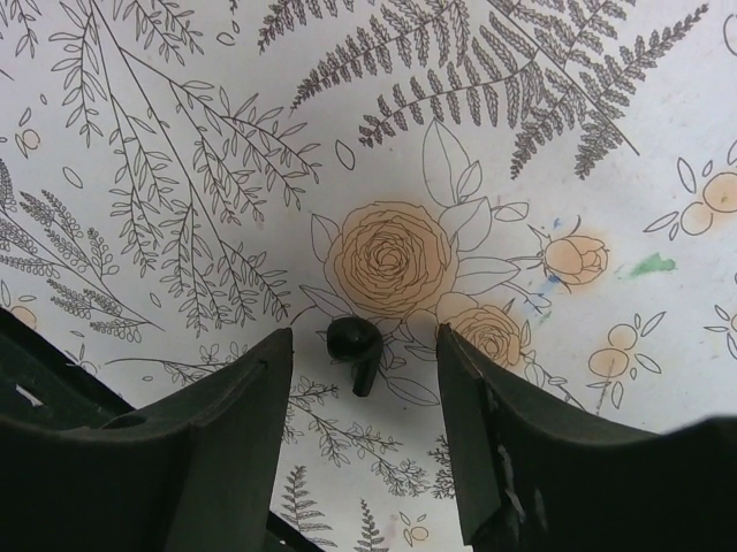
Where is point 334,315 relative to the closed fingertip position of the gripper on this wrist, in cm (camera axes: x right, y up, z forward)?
(-1.0, 0.7, 0.4)

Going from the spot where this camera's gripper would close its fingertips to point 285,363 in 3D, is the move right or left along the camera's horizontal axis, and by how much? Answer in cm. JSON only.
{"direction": "left", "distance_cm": 2.3}

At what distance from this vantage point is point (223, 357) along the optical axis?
0.16 m

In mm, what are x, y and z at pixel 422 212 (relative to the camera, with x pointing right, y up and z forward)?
(16, 21, 139)

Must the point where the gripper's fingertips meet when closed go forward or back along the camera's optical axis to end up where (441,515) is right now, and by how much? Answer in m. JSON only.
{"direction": "forward", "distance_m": 0.030}

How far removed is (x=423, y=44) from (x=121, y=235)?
113 millimetres

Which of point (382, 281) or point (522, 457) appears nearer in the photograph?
point (522, 457)

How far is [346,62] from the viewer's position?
12.6 centimetres

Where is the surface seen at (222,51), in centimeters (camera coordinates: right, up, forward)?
(-4.2, 6.6, 12.8)

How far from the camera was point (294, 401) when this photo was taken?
0.17m

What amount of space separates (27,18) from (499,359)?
0.18 m

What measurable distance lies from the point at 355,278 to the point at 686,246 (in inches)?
3.98

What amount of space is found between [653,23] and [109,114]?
0.510 feet

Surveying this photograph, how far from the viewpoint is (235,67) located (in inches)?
5.10

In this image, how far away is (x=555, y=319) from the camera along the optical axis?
14.6cm

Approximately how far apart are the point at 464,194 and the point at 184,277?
0.10 metres

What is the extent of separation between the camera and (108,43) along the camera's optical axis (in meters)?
0.13

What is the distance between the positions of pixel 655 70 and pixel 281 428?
14.0 cm

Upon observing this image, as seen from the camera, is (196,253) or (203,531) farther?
(196,253)

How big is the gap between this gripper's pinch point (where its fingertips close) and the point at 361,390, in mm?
21

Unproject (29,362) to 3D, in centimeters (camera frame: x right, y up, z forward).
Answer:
(-13.6, -3.3, 17.9)

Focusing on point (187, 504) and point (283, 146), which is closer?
point (187, 504)

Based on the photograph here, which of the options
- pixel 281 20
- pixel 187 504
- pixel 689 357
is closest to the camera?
pixel 187 504

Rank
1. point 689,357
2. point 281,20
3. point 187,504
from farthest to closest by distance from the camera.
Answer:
point 689,357 → point 281,20 → point 187,504

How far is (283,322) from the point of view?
156 millimetres

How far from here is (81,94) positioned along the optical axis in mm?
136

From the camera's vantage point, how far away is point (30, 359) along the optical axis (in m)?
0.18
